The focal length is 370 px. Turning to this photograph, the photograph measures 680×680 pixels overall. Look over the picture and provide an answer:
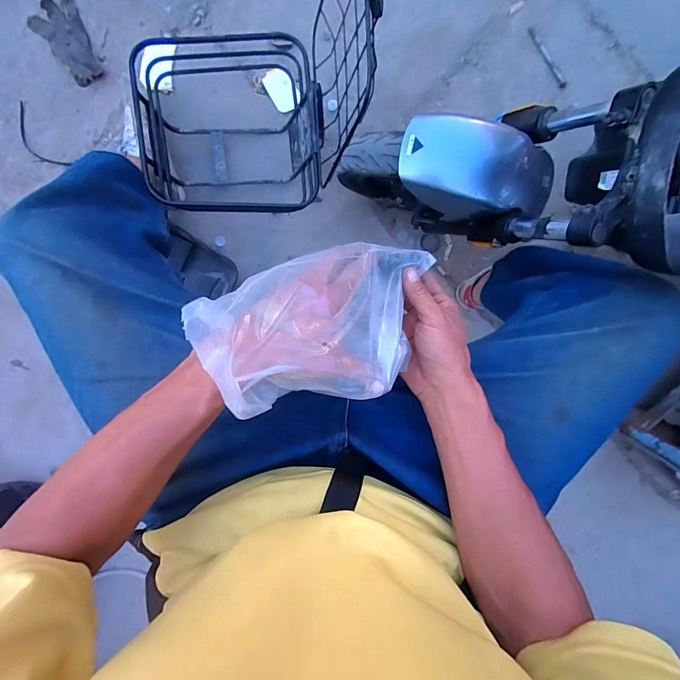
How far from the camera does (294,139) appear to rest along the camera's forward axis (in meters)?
0.81

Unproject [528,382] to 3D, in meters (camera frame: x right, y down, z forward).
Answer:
(0.211, 0.048, 0.417)

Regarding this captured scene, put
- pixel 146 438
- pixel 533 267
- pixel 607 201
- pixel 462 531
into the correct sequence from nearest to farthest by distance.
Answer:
pixel 146 438
pixel 462 531
pixel 607 201
pixel 533 267

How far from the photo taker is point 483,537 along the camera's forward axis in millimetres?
341

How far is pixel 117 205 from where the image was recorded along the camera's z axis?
0.56 metres

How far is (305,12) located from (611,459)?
51.17 inches

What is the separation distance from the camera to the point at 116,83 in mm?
812

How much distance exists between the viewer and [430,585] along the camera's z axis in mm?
291

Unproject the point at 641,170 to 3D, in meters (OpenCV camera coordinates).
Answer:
(0.296, -0.167, 0.367)

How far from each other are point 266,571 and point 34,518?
171 mm

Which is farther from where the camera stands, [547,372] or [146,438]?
[547,372]

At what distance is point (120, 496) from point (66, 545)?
4.3 centimetres

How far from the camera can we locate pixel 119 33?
792 millimetres

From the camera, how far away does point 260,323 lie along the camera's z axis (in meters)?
0.28

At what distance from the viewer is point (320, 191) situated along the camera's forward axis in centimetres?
86.0

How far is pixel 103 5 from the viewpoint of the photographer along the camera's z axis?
2.578 ft

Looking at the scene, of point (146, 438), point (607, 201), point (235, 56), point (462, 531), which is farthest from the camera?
point (235, 56)

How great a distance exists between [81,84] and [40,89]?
9.2 centimetres

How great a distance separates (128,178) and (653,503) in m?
1.47

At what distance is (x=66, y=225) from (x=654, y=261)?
2.140ft

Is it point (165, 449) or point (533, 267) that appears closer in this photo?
point (165, 449)

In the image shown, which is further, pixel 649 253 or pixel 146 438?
pixel 649 253

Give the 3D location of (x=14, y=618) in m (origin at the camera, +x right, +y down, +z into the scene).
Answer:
(-0.187, 0.160, 0.214)
